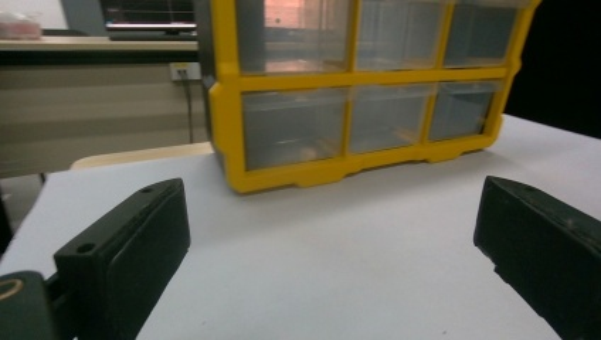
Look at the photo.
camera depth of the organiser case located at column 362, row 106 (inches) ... 13.6
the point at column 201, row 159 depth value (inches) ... 15.5
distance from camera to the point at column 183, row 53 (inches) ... 39.9
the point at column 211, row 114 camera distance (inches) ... 11.0
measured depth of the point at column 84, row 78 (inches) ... 46.2
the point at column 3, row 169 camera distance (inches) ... 46.6
